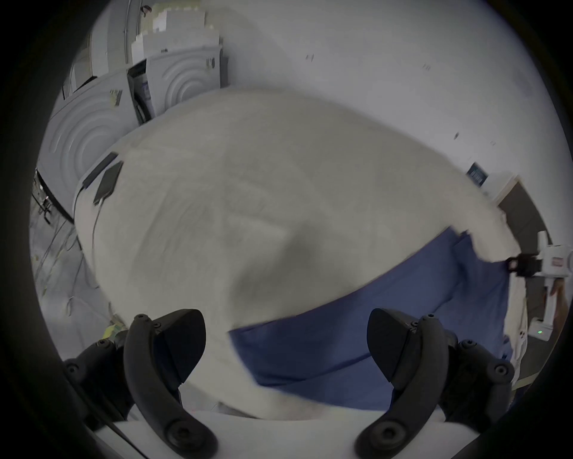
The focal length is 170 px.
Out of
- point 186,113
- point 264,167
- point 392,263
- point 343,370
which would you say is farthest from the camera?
point 186,113

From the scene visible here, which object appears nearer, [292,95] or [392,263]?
[392,263]

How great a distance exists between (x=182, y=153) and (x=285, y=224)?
1.024 feet

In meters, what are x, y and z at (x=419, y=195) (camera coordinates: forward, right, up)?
(0.336, 0.333, 0.087)

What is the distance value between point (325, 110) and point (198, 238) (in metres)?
0.713

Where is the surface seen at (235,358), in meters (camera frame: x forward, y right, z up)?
(0.145, -0.056, -0.140)

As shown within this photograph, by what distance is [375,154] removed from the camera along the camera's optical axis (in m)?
0.408

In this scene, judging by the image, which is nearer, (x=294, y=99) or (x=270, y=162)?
(x=270, y=162)

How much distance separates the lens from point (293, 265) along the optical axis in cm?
21.3

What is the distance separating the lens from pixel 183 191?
26.1 centimetres

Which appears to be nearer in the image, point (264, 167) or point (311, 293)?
point (311, 293)

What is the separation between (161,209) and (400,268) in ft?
1.325

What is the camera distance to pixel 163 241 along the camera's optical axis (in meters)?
0.208

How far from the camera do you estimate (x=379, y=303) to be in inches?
7.61

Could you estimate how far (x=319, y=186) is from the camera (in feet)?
0.980

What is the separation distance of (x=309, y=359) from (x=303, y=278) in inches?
3.92

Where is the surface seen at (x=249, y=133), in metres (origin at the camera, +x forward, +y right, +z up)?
(0.390, -0.098, 0.254)

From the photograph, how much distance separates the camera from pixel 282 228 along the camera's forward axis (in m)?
0.241

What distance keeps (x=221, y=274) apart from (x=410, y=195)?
0.420 m

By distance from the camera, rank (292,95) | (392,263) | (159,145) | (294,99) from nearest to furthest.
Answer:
(392,263), (159,145), (294,99), (292,95)

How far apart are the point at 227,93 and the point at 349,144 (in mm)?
702

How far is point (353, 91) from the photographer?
70.9cm

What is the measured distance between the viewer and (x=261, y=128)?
1.356ft
